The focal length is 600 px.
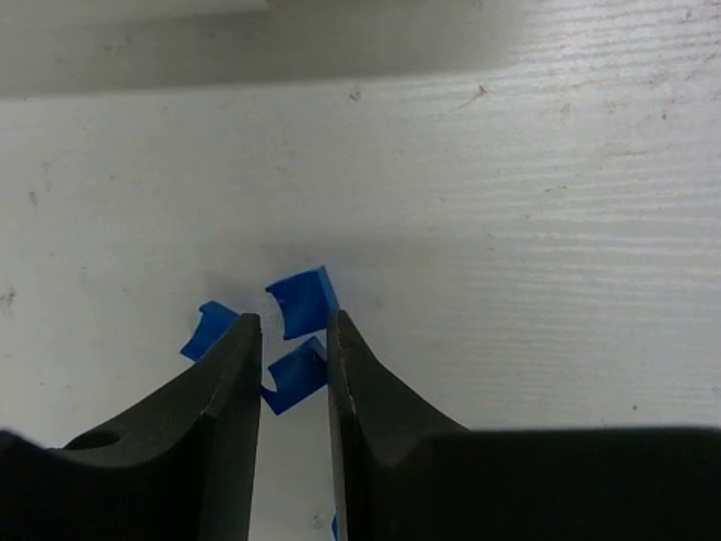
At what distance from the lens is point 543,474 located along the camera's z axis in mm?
33

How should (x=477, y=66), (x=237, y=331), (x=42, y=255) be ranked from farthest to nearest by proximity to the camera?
1. (x=42, y=255)
2. (x=477, y=66)
3. (x=237, y=331)

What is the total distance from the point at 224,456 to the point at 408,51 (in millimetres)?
110

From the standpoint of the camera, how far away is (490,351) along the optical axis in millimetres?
163

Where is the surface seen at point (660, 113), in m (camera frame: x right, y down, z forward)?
(0.073, -0.039, 0.148)

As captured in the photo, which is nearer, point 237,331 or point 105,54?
point 237,331

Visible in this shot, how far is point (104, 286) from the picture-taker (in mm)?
177

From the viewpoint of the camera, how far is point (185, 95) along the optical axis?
0.536 ft

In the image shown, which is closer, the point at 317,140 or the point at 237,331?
the point at 237,331

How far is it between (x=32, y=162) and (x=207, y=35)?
2.69 inches

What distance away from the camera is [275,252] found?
16.7 centimetres

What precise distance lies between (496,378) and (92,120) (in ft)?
0.45

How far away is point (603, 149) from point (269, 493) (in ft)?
0.44

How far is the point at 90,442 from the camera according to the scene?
0.07 meters

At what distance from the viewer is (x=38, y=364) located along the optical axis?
18.4 centimetres

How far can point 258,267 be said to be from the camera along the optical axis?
169mm

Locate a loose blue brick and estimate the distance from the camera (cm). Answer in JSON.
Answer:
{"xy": [291, 373], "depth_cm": 16.5}

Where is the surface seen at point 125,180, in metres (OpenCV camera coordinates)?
(-0.070, -0.027, 0.170)
